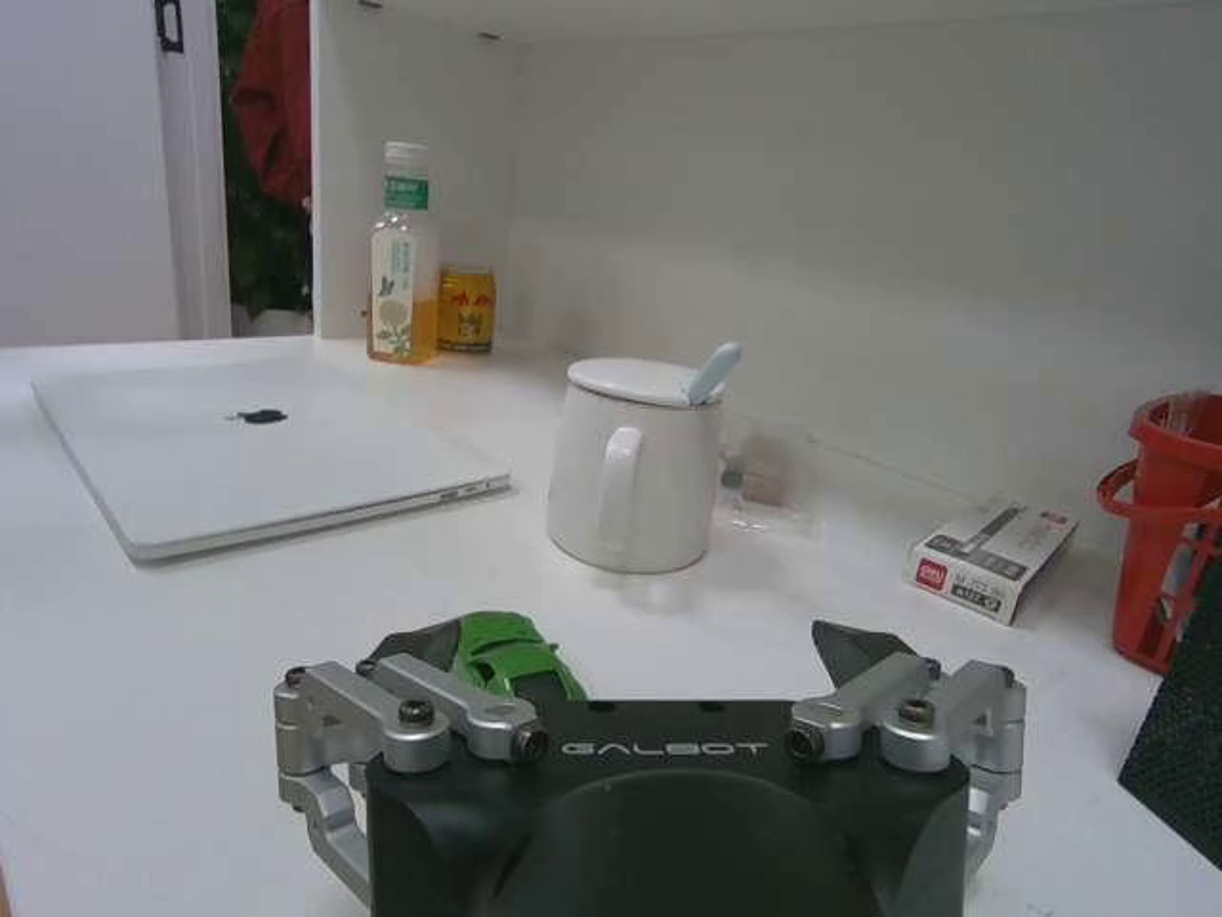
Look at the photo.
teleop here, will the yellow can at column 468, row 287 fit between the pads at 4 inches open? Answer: yes
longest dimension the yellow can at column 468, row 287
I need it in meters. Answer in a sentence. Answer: At its longest, the yellow can at column 468, row 287 measures roughly 0.085 meters.
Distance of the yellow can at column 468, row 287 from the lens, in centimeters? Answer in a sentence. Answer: In camera coordinates, the yellow can at column 468, row 287 has a depth of 76.0 centimeters.
